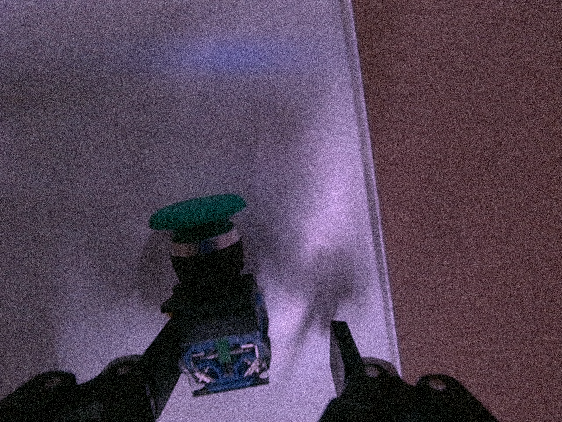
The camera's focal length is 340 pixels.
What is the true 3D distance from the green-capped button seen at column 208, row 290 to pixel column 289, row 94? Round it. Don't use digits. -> Nine centimetres.
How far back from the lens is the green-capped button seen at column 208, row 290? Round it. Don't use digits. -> Fourteen centimetres.
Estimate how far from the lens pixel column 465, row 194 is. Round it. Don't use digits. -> Twenty-four centimetres.
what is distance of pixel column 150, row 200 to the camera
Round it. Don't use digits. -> Sixteen centimetres.
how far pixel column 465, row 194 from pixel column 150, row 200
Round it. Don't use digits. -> Twenty-one centimetres.
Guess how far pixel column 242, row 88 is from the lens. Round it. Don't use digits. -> Sixteen centimetres.
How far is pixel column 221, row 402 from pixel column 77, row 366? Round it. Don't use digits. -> Seven centimetres.
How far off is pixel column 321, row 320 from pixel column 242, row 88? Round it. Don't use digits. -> Twelve centimetres.
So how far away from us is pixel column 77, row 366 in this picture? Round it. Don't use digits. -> Seventeen centimetres.
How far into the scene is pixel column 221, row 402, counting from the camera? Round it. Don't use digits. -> Seventeen centimetres.
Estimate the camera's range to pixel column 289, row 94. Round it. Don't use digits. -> Sixteen centimetres.
